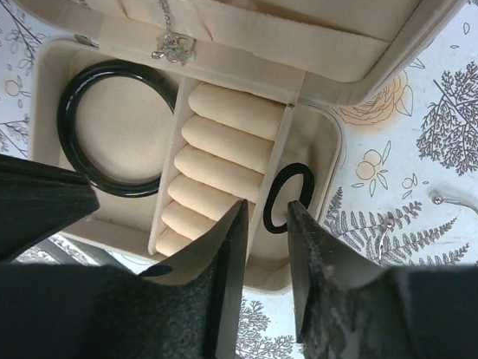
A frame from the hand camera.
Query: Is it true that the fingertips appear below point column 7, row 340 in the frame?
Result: no
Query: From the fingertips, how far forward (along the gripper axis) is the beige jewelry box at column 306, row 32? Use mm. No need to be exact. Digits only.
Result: 38
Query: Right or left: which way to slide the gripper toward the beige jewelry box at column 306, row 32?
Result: right
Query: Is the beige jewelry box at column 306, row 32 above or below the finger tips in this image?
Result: above
